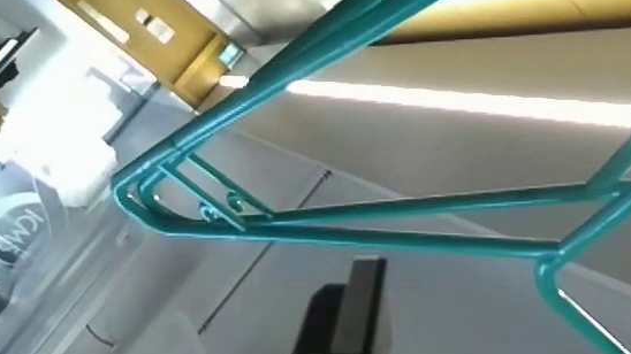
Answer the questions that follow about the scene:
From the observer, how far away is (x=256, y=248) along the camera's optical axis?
16.248 feet

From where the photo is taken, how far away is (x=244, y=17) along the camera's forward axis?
7.955 meters

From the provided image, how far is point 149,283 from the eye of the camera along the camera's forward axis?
19.950 ft

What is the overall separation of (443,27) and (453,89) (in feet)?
2.016

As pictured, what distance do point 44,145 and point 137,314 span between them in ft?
9.240

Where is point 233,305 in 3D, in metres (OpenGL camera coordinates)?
(-0.454, -0.740, -4.664)

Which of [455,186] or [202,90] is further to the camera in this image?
[202,90]

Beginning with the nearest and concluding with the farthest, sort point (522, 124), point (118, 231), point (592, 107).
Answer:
point (592, 107)
point (522, 124)
point (118, 231)

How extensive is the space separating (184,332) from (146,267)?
262.4cm

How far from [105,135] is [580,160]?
19.902ft

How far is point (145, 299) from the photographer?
5.904 m

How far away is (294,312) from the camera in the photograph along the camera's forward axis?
396.8 centimetres

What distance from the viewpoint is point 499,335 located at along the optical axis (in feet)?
8.344

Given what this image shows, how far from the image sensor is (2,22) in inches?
310.37

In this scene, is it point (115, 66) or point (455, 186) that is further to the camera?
point (115, 66)

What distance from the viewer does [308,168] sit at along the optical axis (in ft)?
16.685

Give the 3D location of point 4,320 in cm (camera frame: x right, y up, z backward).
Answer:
(-292.0, -137.7, -811.6)

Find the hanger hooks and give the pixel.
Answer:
(599, 324)
